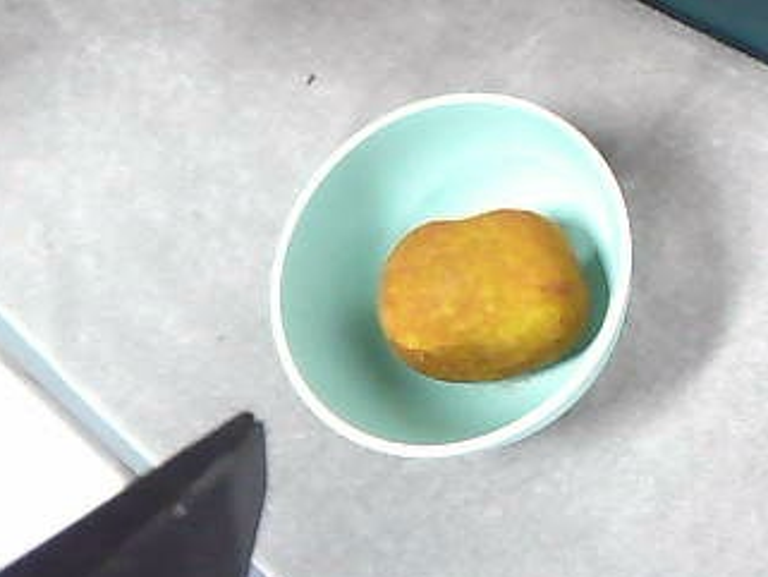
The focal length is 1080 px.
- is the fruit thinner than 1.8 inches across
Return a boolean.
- false
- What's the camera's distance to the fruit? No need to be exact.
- It's roughly 14 inches from the lens.
